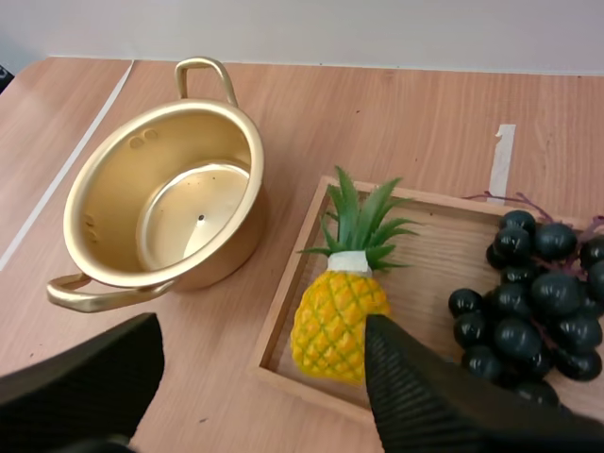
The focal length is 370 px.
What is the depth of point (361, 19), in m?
0.32
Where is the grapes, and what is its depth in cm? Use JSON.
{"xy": [528, 302], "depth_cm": 19.1}
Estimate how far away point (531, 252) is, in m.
0.21
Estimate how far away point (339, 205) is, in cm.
23.5
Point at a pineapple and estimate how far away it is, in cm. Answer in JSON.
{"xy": [335, 322], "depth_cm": 19.9}
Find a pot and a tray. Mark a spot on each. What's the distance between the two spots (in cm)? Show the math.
Pot: pixel (109, 202), depth ≈ 31.3 cm
Tray: pixel (434, 274), depth ≈ 25.3 cm
Offset in the image plane ≈ 26.4 cm
Depth offset = 31.3 − 25.3 = 6.0 cm
Straight-line distance = √(offset in the image plane² + depth offset²) = √(26.4² + 6.0²) = 27.1 cm
